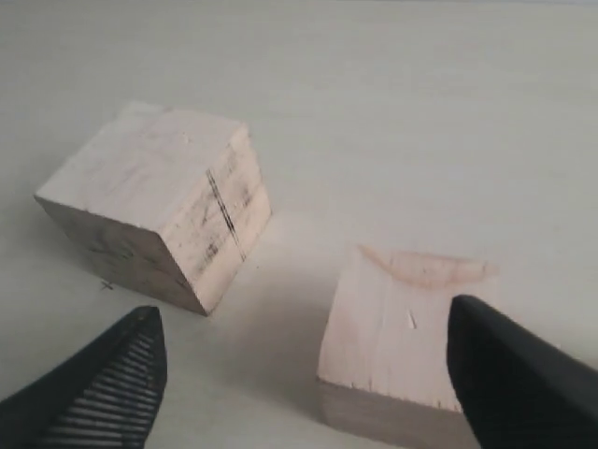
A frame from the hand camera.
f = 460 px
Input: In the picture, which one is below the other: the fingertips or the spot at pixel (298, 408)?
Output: the spot at pixel (298, 408)
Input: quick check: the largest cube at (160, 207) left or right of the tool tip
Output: left
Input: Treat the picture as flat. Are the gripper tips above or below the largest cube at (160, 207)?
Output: below
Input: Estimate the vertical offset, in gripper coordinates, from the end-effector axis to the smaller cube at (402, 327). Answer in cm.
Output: down by 2.6
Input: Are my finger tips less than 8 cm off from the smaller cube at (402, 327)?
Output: yes
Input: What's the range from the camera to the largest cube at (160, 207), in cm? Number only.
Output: 20.7
